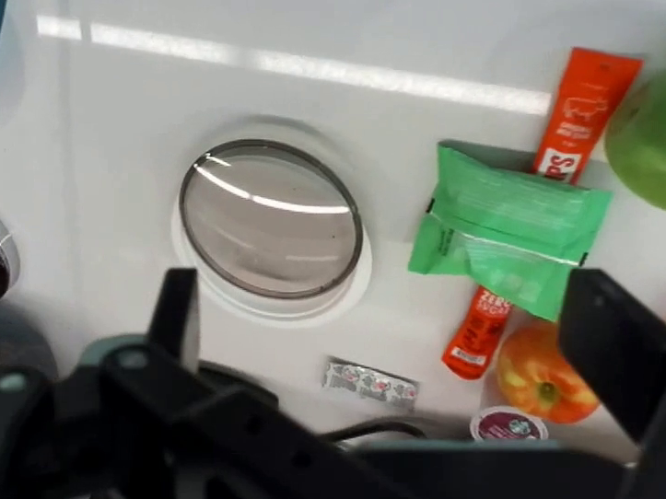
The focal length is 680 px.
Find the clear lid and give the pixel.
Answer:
[271, 221]

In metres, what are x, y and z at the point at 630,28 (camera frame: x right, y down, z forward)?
(0.154, -0.116, 0.371)

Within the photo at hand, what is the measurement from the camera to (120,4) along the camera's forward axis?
42.0 centimetres

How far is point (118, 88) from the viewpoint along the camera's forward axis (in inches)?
17.96

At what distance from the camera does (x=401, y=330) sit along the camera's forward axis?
52.4 centimetres

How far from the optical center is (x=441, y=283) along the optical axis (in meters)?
0.493

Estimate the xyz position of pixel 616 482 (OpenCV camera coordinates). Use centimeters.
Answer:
(3.7, 3.1, 9.5)

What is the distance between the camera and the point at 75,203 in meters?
0.525

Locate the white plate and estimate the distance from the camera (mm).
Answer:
(302, 311), 518 mm

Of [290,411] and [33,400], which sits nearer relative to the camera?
[33,400]

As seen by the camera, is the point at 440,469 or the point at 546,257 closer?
the point at 440,469

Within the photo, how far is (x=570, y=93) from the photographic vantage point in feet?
1.298

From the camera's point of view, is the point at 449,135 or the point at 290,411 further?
the point at 290,411

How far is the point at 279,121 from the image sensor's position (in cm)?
44.3

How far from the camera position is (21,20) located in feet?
1.453

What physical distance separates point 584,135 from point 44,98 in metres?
0.365

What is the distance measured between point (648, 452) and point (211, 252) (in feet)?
1.418

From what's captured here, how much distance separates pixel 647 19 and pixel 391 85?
0.443 feet

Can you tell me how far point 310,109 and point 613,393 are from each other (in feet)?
1.043
